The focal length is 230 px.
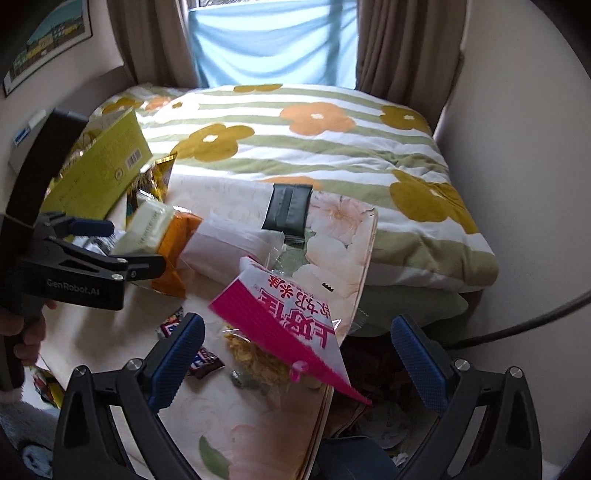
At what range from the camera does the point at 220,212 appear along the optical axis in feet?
0.926

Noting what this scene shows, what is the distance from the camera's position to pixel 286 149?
2.160 ft

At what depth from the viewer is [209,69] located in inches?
43.67

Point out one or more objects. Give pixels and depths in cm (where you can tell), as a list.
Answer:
- wall [517, 185]
- yellow snack [255, 358]: 16.9 cm
- black cable [517, 329]

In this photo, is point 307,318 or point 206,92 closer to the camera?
point 307,318

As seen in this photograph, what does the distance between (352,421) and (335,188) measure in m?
0.637

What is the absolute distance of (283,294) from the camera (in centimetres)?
13.2

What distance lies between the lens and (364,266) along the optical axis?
221 millimetres

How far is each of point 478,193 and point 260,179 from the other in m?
0.741

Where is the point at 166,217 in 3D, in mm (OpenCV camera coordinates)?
(-137, -37, 210)

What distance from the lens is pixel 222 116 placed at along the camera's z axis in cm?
79.1

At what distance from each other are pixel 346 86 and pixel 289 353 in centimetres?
151.8

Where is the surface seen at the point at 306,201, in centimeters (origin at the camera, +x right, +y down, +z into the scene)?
(1.2, -6.6, 28.4)

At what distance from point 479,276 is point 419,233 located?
0.164m

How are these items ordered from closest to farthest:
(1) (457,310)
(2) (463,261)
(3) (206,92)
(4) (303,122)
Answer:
(2) (463,261)
(1) (457,310)
(4) (303,122)
(3) (206,92)

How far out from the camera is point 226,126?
73.9cm

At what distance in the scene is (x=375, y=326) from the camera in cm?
53.3

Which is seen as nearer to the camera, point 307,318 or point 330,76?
point 307,318
